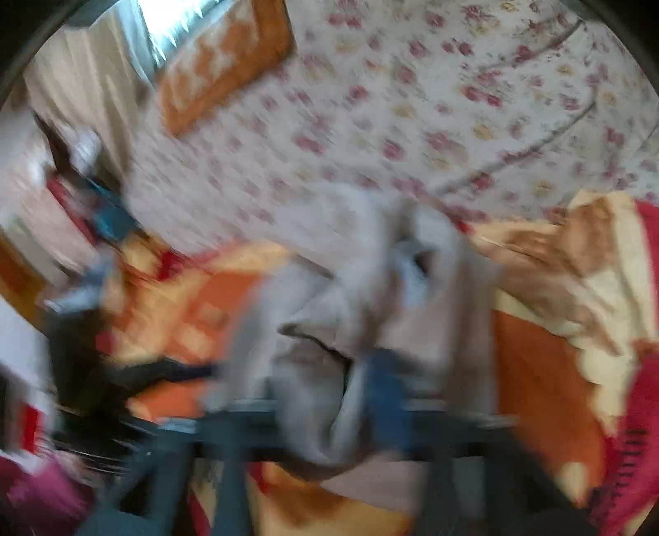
Q: I'm wondering how far the point at (x=517, y=403) is from the point at (x=330, y=503). (Unit: cm)
A: 16 centimetres
Q: The point at (x=225, y=265) closer than the point at (x=487, y=164)? Return a boolean.
A: False
Q: Checking: how far is the point at (x=265, y=200) from my camera right now, in cm?
A: 42 centimetres
Q: Which of these two is further from the camera: the point at (x=502, y=373), the point at (x=517, y=403)?
A: The point at (x=502, y=373)
Q: what is distance of the point at (x=330, y=503) to the camera
(Unit: cm)
A: 14 centimetres
